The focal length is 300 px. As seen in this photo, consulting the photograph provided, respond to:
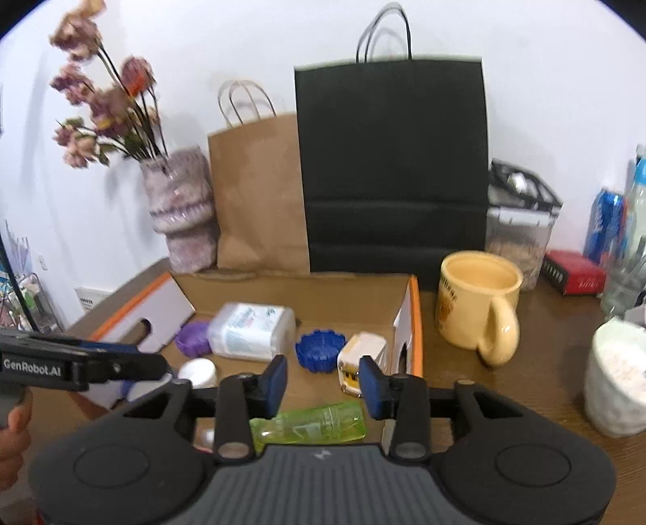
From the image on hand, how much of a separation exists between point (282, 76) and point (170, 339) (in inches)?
18.06

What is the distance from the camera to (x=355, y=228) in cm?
41.3

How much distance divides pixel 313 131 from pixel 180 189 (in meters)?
0.269

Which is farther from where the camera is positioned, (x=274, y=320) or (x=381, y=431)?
(x=274, y=320)

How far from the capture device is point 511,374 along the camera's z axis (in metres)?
0.258

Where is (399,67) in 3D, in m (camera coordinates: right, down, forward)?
(0.093, -0.277, 0.289)

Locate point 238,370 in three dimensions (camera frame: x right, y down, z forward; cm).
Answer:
(-9.3, 8.6, 30.8)

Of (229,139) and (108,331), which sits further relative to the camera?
(229,139)

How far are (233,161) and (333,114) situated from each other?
0.215 meters

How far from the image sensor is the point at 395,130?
0.331 metres

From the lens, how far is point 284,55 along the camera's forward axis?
397 millimetres

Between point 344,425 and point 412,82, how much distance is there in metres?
0.377

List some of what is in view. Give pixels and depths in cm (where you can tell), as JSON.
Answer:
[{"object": "yellow mug", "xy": [477, 307], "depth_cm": 27.5}, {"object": "green spray bottle", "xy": [311, 424]}]

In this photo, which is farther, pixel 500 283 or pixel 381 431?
pixel 500 283

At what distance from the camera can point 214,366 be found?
299 millimetres

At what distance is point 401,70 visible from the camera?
289 millimetres

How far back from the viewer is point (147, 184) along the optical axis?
46.3cm

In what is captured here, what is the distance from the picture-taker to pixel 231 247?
1.787 ft
